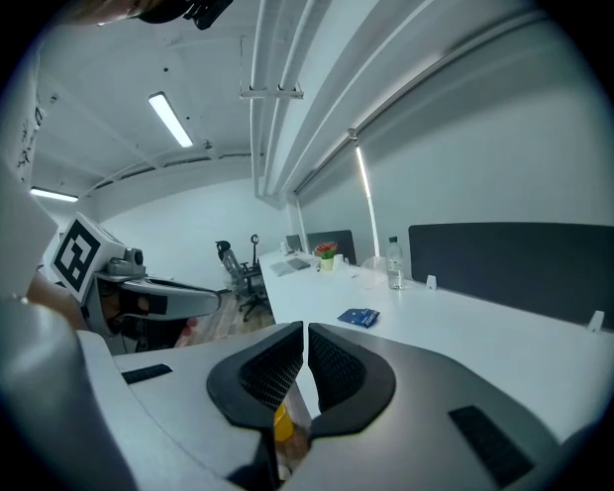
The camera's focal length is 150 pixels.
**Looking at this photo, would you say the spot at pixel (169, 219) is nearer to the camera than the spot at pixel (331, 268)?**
No.

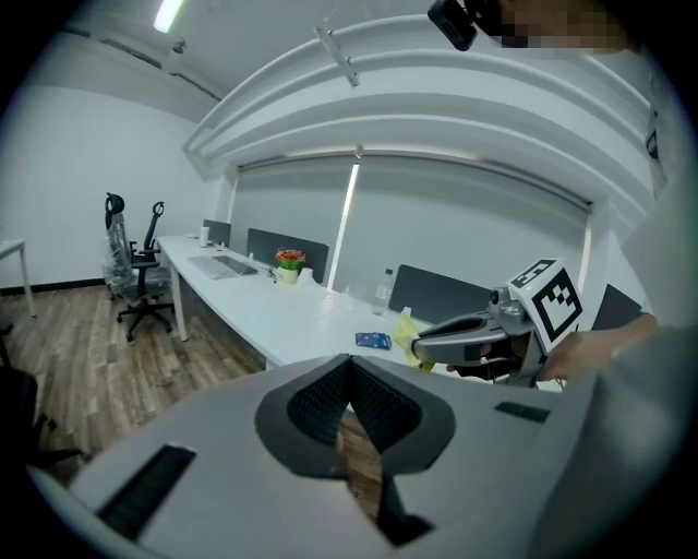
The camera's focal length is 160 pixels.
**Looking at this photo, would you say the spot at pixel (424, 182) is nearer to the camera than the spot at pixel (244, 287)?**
No.

